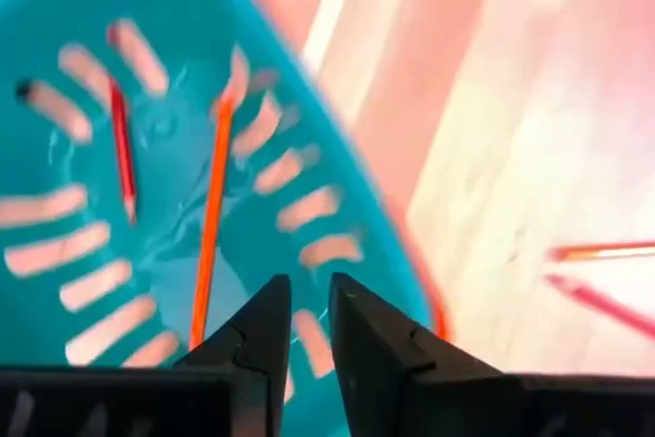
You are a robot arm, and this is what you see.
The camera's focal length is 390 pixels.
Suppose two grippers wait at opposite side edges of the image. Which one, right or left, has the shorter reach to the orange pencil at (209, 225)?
left
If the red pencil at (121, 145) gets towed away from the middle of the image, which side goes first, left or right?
left
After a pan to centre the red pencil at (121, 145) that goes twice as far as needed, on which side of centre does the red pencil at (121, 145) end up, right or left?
right
